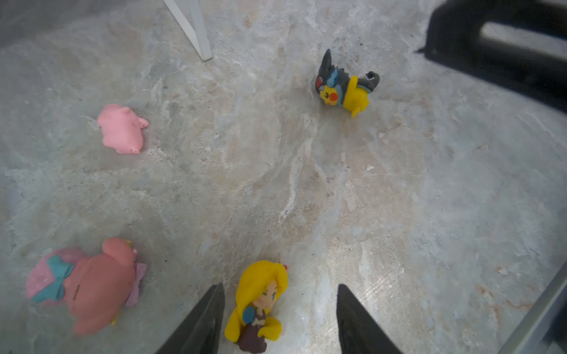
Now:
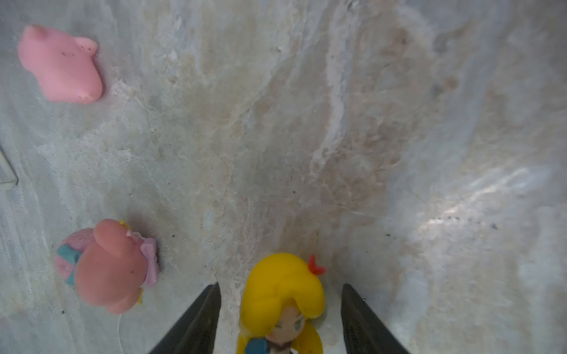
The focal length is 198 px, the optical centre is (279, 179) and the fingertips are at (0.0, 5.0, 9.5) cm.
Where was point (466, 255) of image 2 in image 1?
[342, 263]
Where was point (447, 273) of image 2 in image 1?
[336, 273]
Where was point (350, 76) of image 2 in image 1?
[298, 182]
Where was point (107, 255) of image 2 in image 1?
[116, 263]
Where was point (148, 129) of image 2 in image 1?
[171, 181]
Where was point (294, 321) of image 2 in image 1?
[273, 292]
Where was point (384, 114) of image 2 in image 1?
[310, 199]
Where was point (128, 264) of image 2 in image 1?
[129, 276]
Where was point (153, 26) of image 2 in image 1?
[198, 131]
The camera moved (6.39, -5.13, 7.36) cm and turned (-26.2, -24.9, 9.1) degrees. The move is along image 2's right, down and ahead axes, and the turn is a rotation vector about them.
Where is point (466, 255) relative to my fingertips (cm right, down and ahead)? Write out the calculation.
Same point in image 1: (342, 263)
Lens distortion: small
Without the rotation = (342, 263) rotated by (26.2, 24.9, -9.1) degrees = (459, 155)
Disparity in y = 155 - 255 = -100 px
Pixels from centre = 155 - 179 = -24 px
Depth = (focal length * move down - pixels from centre * move ahead) / disparity = (198 * (-5.13) - (-24) * 7.36) / (-100) = (-1015.74 - (-176.64)) / (-100) = -839.1 / (-100) = 8.4 cm
Right of the camera: about 8.0 cm
Down from the camera: about 3.0 cm
Offset = (right, down, depth) - fingertips = (8.0, 3.0, 8.4) - (0.0, 5.0, 9.5) = (8.0, -2.0, -1.1) cm
Would the fingertips close on that exact spot? no
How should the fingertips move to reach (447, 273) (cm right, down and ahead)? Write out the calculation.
Same point in image 1: (336, 273)
Lens distortion: small
Without the rotation = (336, 273) rotated by (26.2, 24.9, -9.1) degrees = (449, 167)
Disparity in y = 167 - 273 = -106 px
Pixels from centre = 167 - 179 = -12 px
Depth = (focal length * move down - pixels from centre * move ahead) / disparity = (198 * (-5.13) - (-12) * 7.36) / (-106) = (-1015.74 - (-88.32)) / (-106) = -927.42 / (-106) = 8.7 cm
Right of the camera: about 7.4 cm
Down from the camera: about 3.9 cm
Offset = (right, down, depth) - fingertips = (7.4, 3.9, 8.7) - (0.0, 5.0, 9.5) = (7.4, -1.1, -0.8) cm
Would the fingertips close on that exact spot? no
